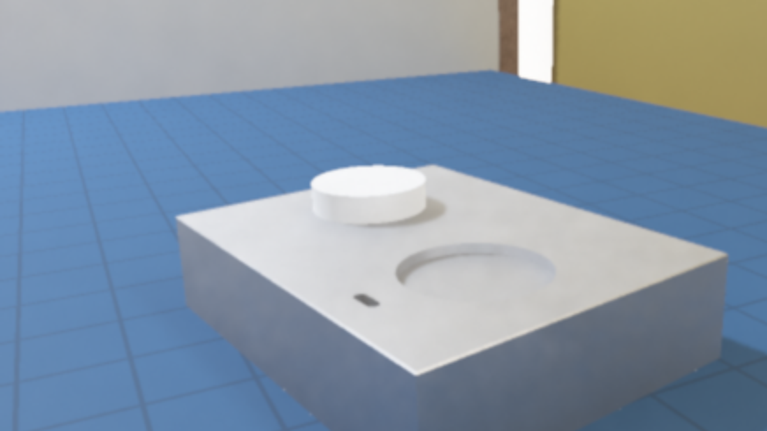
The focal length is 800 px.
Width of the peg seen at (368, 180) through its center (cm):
5
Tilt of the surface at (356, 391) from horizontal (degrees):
90
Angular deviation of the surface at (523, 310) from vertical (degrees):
90
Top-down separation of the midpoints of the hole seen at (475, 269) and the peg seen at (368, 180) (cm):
8
